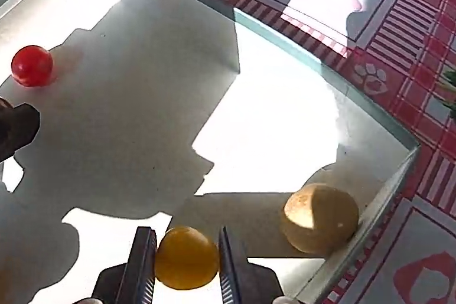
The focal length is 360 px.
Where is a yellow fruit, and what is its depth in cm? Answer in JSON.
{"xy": [185, 259], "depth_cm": 10.9}
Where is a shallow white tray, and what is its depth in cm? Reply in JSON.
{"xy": [179, 110], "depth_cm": 15.7}
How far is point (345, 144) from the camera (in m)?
0.133
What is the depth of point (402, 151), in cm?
10.8
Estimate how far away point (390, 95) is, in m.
0.149
